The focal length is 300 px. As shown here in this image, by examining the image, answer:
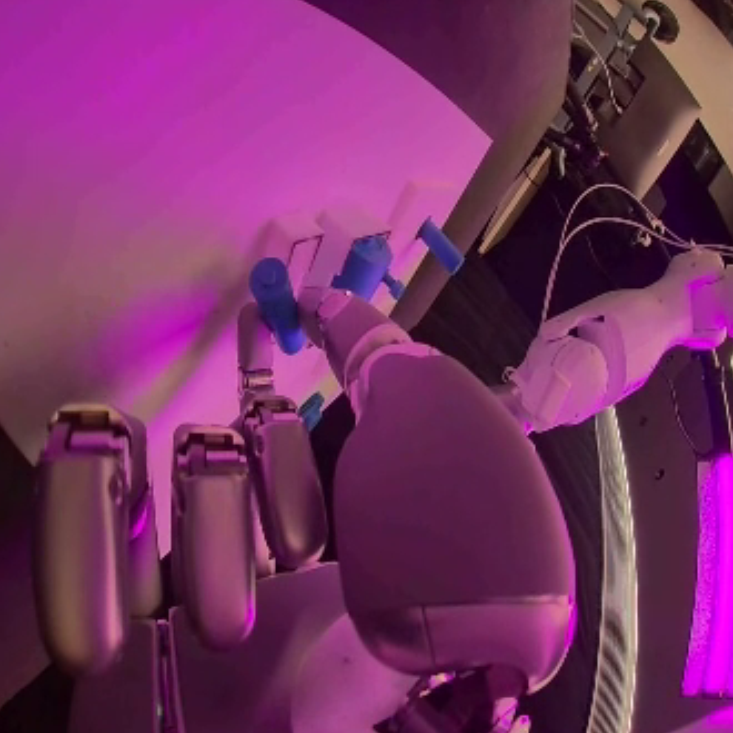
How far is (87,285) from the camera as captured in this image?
0.057m

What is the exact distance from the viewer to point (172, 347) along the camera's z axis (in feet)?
0.335

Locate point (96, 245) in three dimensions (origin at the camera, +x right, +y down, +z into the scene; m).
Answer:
(-0.067, -0.027, 0.053)

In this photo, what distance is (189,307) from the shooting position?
98 mm

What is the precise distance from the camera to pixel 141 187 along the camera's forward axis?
0.186 feet

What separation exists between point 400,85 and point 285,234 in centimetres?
7.7

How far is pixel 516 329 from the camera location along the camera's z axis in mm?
2265

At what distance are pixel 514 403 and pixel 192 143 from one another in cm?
38.0

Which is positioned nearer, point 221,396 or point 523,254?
point 221,396

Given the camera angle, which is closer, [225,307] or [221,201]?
[221,201]

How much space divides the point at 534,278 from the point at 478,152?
269.0 cm

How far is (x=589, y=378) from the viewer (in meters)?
0.297

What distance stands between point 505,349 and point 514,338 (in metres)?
0.286

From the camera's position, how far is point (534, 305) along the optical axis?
2.541 m

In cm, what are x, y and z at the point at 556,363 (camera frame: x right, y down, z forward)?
(22.5, -0.6, 31.9)

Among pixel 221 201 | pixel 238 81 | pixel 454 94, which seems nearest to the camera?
pixel 238 81

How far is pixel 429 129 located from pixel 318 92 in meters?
0.100

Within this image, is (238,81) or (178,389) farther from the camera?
(178,389)

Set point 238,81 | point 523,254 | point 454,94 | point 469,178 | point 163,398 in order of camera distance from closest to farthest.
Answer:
1. point 238,81
2. point 163,398
3. point 454,94
4. point 469,178
5. point 523,254

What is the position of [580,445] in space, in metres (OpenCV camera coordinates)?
(1.822, 0.486, 2.154)

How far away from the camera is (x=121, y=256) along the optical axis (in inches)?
2.44

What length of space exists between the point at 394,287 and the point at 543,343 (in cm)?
22.8

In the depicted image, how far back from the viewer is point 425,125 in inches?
5.97
